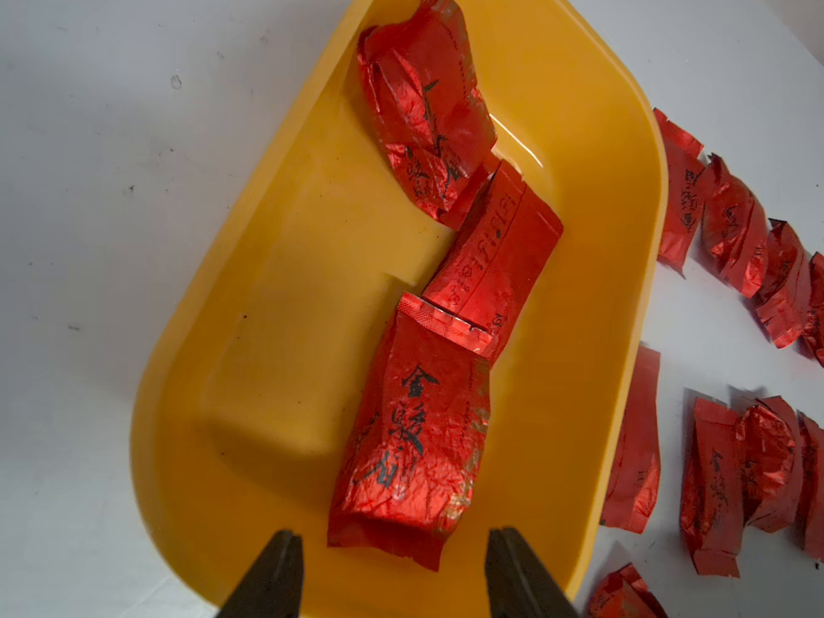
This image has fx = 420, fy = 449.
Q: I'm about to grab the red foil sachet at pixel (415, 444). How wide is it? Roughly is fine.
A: 5 cm.
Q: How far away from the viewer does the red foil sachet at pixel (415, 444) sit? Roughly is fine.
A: 17 cm.
